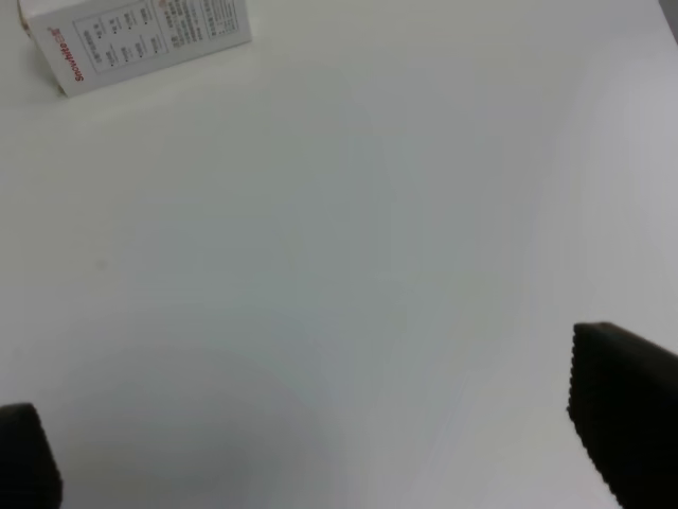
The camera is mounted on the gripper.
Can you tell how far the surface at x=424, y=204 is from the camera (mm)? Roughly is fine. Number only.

387

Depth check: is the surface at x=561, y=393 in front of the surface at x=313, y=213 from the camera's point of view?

yep

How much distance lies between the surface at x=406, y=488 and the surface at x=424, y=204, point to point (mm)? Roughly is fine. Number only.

166

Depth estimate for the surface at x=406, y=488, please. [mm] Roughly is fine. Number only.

301

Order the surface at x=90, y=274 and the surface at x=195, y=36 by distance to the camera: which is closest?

surface at x=90, y=274

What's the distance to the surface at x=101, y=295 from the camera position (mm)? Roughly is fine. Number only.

368

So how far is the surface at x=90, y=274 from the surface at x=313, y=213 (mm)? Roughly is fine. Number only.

136

